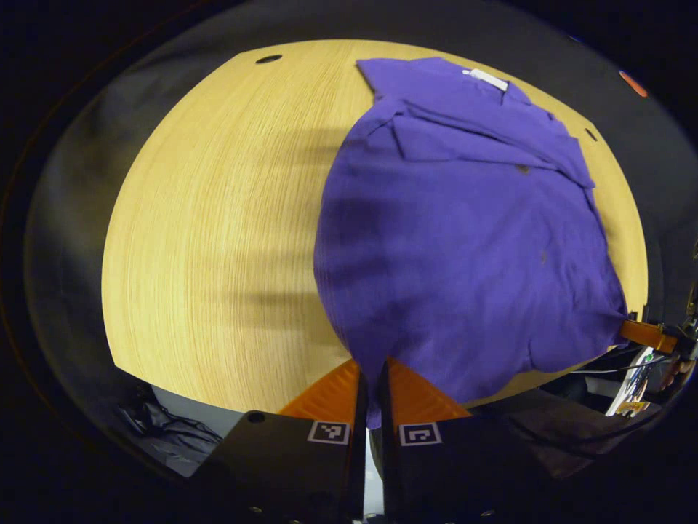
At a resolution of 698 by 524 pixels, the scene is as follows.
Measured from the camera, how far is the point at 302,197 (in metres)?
0.215

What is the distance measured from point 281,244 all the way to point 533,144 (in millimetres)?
349

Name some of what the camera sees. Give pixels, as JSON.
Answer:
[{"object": "purple garment", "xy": [462, 247]}]

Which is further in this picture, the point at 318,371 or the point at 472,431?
the point at 318,371

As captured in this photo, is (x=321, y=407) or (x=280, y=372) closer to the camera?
(x=321, y=407)

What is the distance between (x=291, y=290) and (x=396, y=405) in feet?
0.475

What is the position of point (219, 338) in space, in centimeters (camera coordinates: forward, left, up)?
(19.4, 13.0, -8.3)

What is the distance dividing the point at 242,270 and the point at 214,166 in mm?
147

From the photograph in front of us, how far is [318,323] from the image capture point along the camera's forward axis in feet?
0.649

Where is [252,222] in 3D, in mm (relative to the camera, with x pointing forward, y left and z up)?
(211, 95, 44)

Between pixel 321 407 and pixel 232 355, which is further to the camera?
pixel 232 355

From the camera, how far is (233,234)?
0.687 feet

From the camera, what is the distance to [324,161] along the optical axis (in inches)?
8.69

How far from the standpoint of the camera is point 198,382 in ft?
0.609

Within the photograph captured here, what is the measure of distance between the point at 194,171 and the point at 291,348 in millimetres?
253

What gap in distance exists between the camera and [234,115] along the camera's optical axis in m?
0.232

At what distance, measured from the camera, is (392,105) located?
21.4 cm

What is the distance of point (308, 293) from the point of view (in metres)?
0.201
